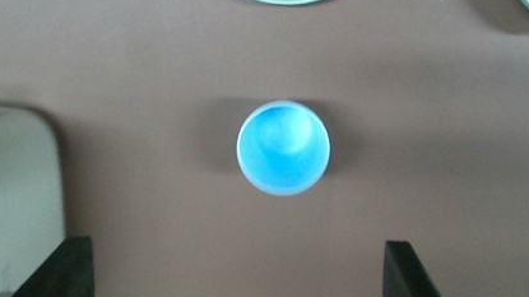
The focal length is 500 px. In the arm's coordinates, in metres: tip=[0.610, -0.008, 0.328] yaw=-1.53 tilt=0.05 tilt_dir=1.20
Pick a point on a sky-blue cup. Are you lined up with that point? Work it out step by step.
Sky-blue cup: at (284, 148)
Spot straight below the gripper: (274, 121)
Gap right in the image ≈ 0.010 m
Gap up in the image ≈ -0.027 m
Image right, in the arm's axes = (cos(yaw), sin(yaw)) = (cos(-1.53), sin(-1.53)) = (0.041, -0.999)
Image up, in the arm's axes = (-sin(yaw), cos(yaw)) = (0.999, 0.041)
Move = gap right * image right + gap up * image up = 0.010 * (0.041, -0.999) + (-0.027) * (0.999, 0.041) = (-0.027, -0.011) m
Goal = tip + move = (0.610, -0.008) + (-0.027, -0.011) = (0.583, -0.019) m
Length of the move = sqrt((-0.027)^2 + (-0.011)^2) = 0.029 m
Lined up (within 0.02 m)? 0.029 >= 0.02, so no
